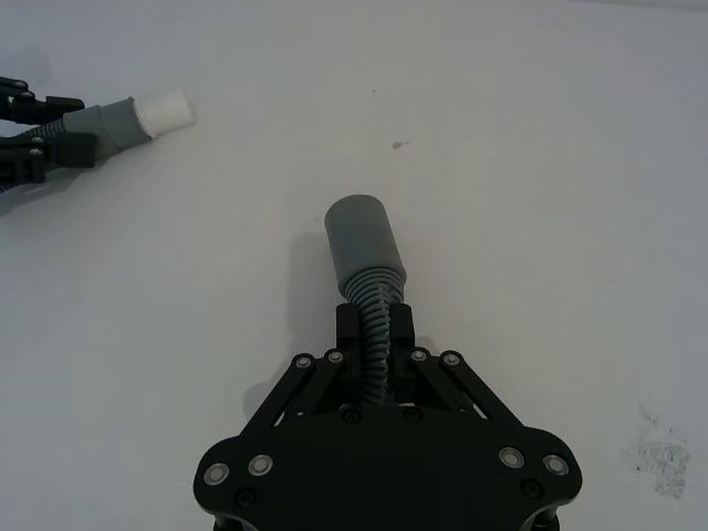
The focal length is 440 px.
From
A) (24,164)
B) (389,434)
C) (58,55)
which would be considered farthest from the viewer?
(58,55)

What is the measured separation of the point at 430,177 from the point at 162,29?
22.0 cm

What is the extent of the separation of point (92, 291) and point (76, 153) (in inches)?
2.90

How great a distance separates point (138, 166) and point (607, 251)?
8.88 inches

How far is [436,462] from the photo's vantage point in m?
0.101

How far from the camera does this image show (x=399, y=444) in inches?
4.18

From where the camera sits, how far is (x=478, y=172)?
0.660 ft

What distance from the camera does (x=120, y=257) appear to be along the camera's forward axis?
198 millimetres

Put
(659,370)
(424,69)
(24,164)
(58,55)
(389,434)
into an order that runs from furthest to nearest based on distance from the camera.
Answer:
(58,55) > (424,69) > (24,164) > (659,370) > (389,434)

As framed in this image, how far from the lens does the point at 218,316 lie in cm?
17.8

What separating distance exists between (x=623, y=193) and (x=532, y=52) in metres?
0.100

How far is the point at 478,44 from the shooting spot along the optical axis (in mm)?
244

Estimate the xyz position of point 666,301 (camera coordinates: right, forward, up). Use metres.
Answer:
(0.118, 0.164, -0.014)

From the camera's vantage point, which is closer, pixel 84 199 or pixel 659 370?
pixel 659 370

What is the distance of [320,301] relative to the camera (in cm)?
17.7

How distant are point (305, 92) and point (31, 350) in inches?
7.07

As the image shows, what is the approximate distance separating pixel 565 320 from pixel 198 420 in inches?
5.59

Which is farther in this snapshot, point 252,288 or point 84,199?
point 84,199

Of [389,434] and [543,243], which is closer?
[389,434]

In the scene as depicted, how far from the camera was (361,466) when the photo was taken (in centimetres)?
9.9

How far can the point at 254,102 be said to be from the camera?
9.43 inches

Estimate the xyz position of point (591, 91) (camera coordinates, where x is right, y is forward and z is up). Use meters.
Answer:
(0.119, 0.219, 0.089)

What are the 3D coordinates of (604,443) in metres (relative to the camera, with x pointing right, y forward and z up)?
(0.082, 0.143, -0.059)
